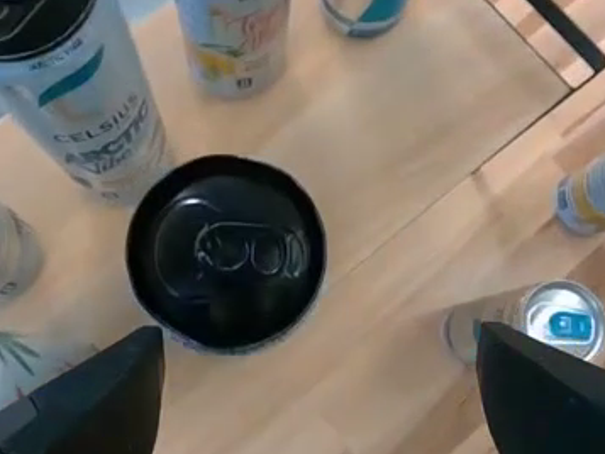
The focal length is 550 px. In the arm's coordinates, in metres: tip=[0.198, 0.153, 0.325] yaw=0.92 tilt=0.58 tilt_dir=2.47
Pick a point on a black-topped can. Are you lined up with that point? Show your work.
Black-topped can: at (226, 256)
Going straight down, the gripper lands at: (277, 380)
Error right in the picture ≈ -0.021 m
Error up in the picture ≈ 0.027 m
Picture right, in the arm's axes = (cos(yaw), sin(yaw)) = (cos(0.92), sin(0.92)) = (0.606, 0.796)
Picture up, in the arm's axes = (-sin(yaw), cos(yaw)) = (-0.796, 0.606)
Move = error right * picture right + error up * picture up = -0.021 * (0.606, 0.796) + 0.027 * (-0.796, 0.606) = (-0.034, 0.000) m
New position = tip + move = (0.198, 0.153) + (-0.034, 0.000) = (0.164, 0.153) m
Length of the move = sqrt((-0.034)^2 + 0.000^2) = 0.034 m
Lined up (within 0.02 m)? 0.034 >= 0.02, so no
